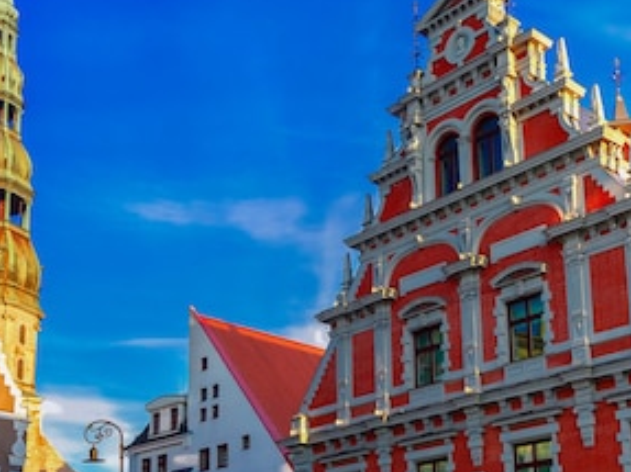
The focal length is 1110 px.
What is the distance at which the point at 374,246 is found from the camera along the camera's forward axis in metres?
34.6

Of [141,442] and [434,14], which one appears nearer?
[434,14]

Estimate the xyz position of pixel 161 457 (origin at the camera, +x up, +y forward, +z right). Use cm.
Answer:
(-1262, 6253, -874)

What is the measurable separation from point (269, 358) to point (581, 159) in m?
37.2

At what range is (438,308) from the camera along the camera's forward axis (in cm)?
3139

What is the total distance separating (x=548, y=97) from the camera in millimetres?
29922

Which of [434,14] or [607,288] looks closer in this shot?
[607,288]

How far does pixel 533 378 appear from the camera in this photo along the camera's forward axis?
27.6m

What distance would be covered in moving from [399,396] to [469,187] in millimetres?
6336

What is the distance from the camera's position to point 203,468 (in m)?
59.0

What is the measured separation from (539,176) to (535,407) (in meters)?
6.21

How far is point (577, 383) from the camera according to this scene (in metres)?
26.6

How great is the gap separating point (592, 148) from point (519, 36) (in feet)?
15.9

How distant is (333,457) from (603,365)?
34.4ft

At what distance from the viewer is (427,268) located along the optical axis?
3223 cm

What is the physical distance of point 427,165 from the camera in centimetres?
3348

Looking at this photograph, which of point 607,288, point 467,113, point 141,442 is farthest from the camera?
point 141,442

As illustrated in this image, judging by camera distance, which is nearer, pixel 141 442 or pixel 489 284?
pixel 489 284

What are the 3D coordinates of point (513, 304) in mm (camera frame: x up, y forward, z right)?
(-1818, 29509, 5272)

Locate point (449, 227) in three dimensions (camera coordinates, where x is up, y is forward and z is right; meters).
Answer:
(0.25, 31.91, 3.86)

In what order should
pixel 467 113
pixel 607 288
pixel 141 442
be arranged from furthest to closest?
pixel 141 442 → pixel 467 113 → pixel 607 288

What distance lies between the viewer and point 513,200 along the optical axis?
2984 cm

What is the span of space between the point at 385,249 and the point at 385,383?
14.0 feet
